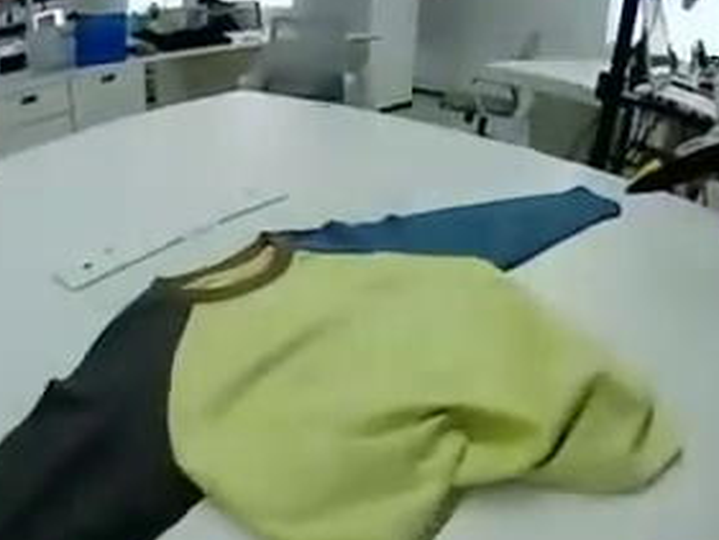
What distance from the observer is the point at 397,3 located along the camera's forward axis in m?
4.20

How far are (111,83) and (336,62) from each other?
1.26 meters

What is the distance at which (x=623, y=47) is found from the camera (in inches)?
36.24

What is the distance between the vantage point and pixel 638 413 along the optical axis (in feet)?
0.92

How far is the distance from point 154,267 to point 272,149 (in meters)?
0.38

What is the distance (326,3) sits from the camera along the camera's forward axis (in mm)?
4214

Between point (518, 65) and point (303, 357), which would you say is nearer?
point (303, 357)

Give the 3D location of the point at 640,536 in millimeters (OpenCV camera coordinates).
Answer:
(151, 140, 235)

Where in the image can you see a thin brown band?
(231, 270)

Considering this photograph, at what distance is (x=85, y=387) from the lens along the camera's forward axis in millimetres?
324

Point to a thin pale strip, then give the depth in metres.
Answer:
(167, 239), 0.522 metres

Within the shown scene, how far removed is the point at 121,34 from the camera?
89.04 inches

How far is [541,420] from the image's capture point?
0.891ft

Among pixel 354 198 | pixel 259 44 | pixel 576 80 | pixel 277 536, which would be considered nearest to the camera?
pixel 277 536

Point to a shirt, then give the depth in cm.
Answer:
(372, 403), 29.6 cm

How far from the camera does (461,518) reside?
252 mm

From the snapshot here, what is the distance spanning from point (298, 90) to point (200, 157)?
2287 mm

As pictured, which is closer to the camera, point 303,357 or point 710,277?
point 303,357

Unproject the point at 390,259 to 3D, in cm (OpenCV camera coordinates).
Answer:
(2.8, -0.9, 48.7)

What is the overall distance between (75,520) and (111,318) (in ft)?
0.65
